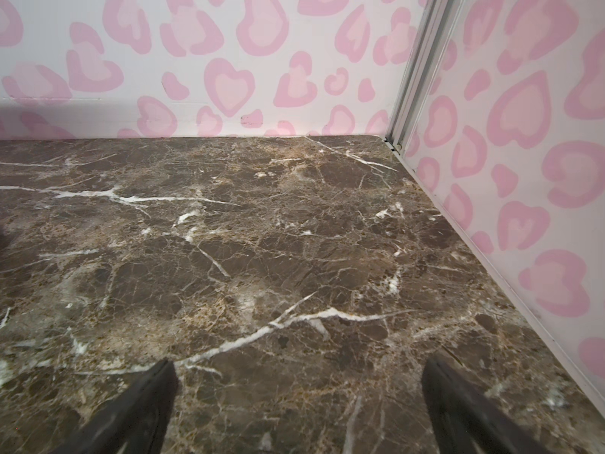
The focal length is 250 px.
Measured in 3D, the distance from the surface at column 18, row 411 to the surface at column 280, row 200 is 24.5 cm.
The surface at column 39, row 434 appears at a camera distance of 14.0 cm.
Measured from the camera, the surface at column 393, row 129 is 46.8 cm away.
The surface at column 18, row 411 and the surface at column 341, row 168 differ in depth, and the closer of them is the surface at column 18, row 411.
In the depth comparison of the surface at column 154, row 182 and the surface at column 161, row 71, the closer one is the surface at column 154, row 182.
The surface at column 280, row 200 appears at a camera distance of 29.8 cm.
Measured in 3D, the distance from the surface at column 161, row 71 to the surface at column 39, row 434 is 38.1 cm.
